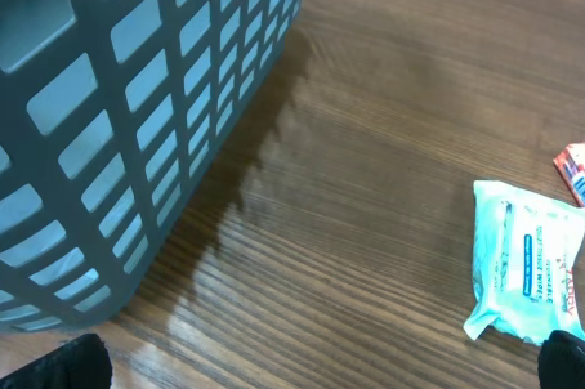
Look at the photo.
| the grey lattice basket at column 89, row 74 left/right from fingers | Left by 7.1 centimetres |
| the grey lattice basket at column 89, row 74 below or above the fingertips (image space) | Above |
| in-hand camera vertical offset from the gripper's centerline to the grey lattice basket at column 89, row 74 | Up by 5.3 centimetres |
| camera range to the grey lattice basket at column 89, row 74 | 12.6 centimetres |
